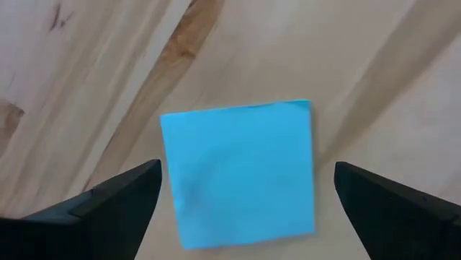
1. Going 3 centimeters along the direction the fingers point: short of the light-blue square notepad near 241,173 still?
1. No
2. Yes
1.
